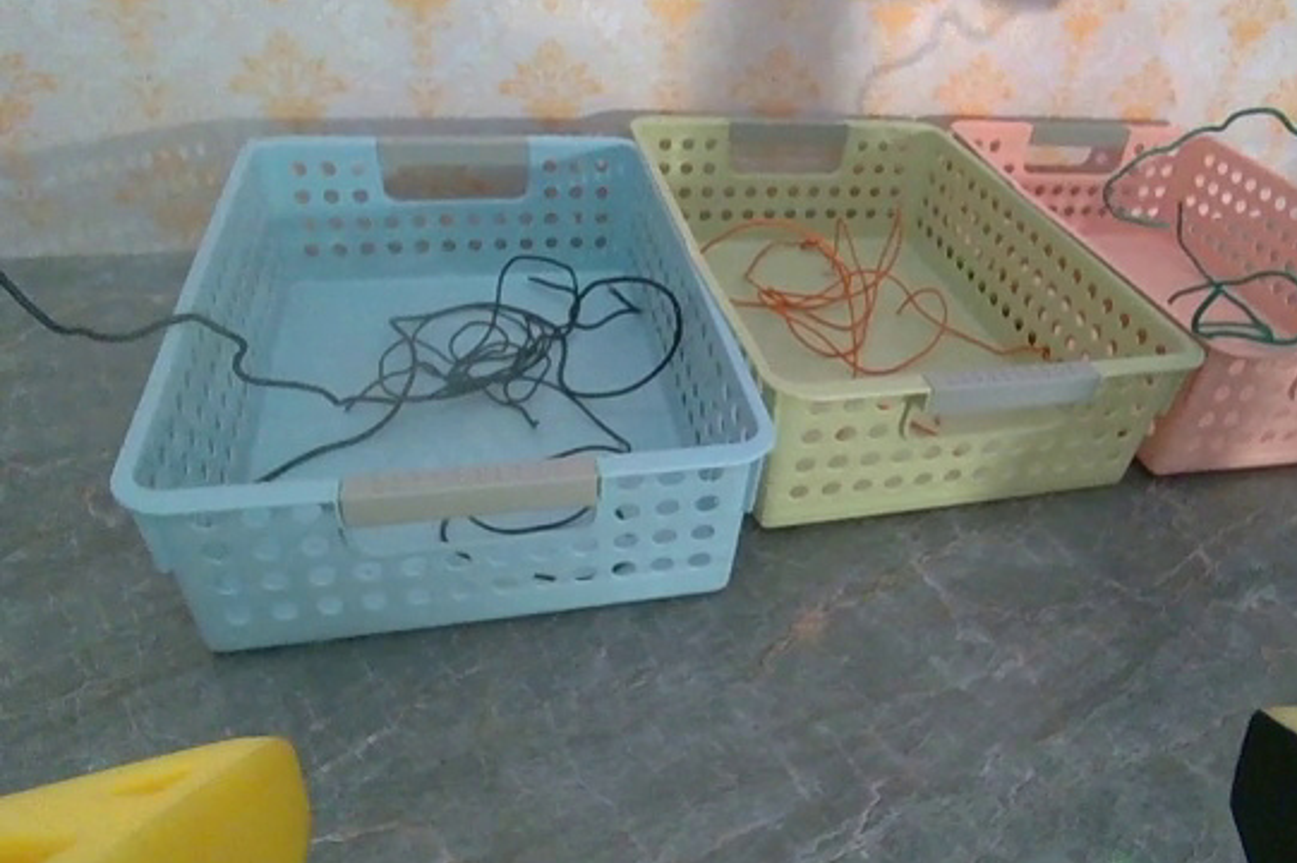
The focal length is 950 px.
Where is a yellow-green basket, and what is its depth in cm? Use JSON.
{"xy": [1032, 447], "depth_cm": 42.2}
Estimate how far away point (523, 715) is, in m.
0.328
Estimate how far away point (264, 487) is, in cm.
28.4
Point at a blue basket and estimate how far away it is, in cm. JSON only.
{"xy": [204, 540], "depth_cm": 29.0}
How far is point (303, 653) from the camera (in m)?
0.338
